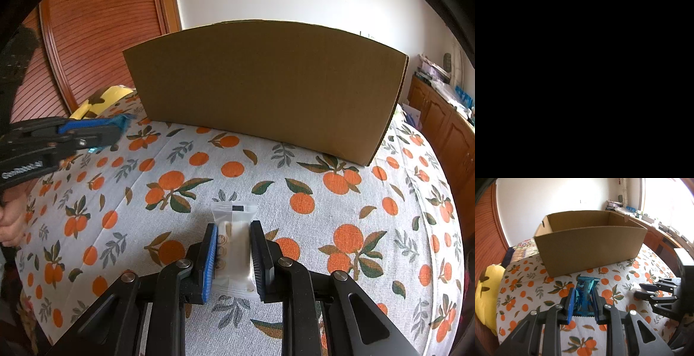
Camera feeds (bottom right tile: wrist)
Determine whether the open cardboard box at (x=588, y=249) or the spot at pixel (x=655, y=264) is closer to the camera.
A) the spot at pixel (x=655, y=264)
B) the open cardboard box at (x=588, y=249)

B)

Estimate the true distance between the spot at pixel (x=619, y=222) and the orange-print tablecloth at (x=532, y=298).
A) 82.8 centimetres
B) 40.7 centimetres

B)

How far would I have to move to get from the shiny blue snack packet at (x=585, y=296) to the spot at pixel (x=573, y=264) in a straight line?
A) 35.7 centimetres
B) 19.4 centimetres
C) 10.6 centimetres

C)

